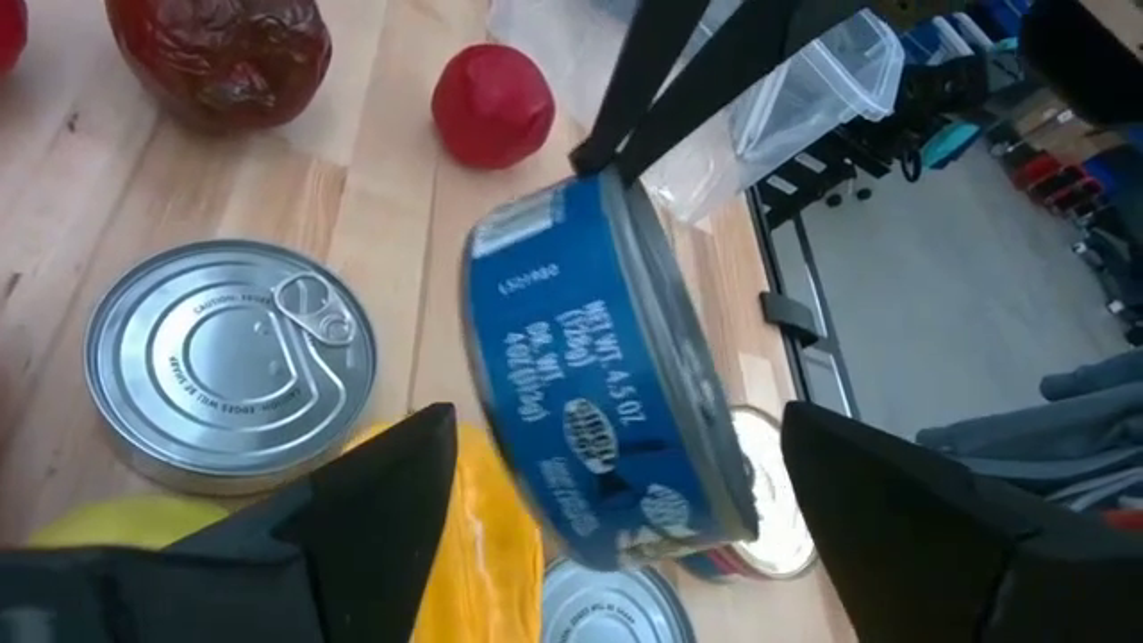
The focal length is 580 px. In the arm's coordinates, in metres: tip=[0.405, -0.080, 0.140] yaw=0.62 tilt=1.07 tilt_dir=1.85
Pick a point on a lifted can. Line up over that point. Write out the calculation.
Lifted can: pixel (599, 386)
Going straight down, the gripper lands at: (628, 429)
Gap right in the picture ~ -0.018 m
Gap up in the picture ~ -0.004 m
Picture right, in the arm's axes = (cos(yaw), sin(yaw)) = (cos(0.62), sin(0.62)) = (0.814, 0.581)
Picture up, in the arm's axes = (-sin(yaw), cos(yaw)) = (-0.581, 0.814)
Move = gap right * picture right + gap up * picture up = -0.018 * (0.814, 0.581) + (-0.004) * (-0.581, 0.814) = (-0.012, -0.014) m
New position = tip + move = (0.405, -0.080) + (-0.012, -0.014) = (0.393, -0.094) m
Length of the move = sqrt((-0.012)**2 + (-0.014)**2) = 0.018 m
Lined up before the move (within 0.02 m)? 0.018 < 0.02, so yes
